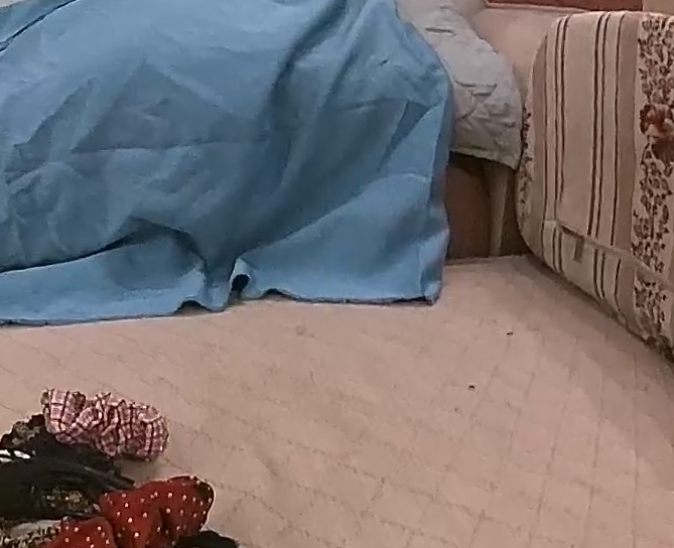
Estimate depth: the spot at 55,69.
Answer: 62.0 cm.
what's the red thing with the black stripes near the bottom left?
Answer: it has pale dots, not black stripes
From where this photo was taken, how far away is the checked scrunchie at 109,422?
Answer: 34.7 cm.
What depth would a depth sensor at the camera report for the spot at 130,262?
Answer: 63.8 cm.
Can you tell me which is farther away, the spot at 25,277 or the spot at 314,483?
Answer: The spot at 25,277.
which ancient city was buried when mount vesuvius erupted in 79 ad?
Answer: pompeii
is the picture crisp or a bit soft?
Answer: a bit soft and grainy
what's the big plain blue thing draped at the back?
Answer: it's a blue cloth, maybe a sheet or blanket.
